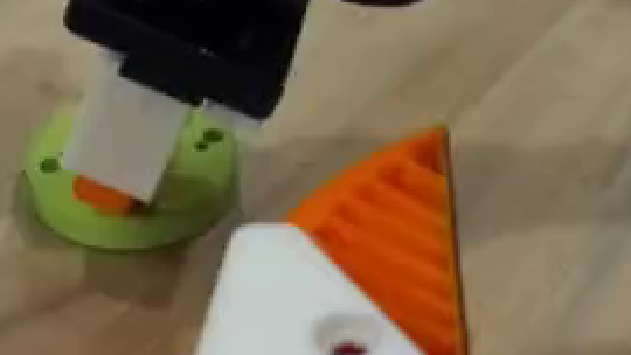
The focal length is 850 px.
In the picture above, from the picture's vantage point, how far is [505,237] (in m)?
0.40

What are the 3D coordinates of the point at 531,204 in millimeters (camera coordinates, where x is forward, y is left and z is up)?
(420, -109, -14)

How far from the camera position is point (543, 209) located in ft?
1.37

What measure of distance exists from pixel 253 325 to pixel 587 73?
41.3 centimetres

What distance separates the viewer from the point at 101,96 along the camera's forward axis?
0.927 ft

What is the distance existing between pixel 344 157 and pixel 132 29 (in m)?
0.19

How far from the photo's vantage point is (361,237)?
17.6 cm

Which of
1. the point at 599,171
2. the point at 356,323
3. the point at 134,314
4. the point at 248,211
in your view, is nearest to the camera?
the point at 356,323

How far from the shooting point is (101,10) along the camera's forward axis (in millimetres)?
254

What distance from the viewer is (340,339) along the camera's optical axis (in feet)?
0.50

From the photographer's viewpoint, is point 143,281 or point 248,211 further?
point 248,211

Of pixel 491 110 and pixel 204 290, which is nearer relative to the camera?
pixel 204 290

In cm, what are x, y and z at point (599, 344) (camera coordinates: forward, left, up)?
(35.5, -12.2, -7.2)

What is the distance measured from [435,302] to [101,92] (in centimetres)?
15.6

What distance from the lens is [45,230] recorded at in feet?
1.26

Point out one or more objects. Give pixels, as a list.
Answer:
- flat green ring disc [120,230]

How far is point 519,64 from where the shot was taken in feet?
1.69

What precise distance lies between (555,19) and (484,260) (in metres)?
0.24
